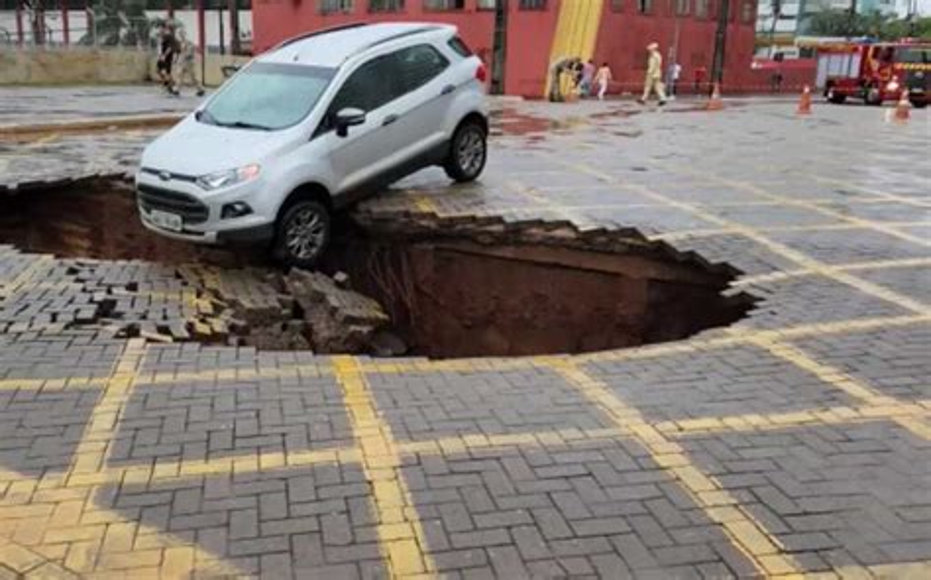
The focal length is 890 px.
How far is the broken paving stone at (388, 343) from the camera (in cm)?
864.1
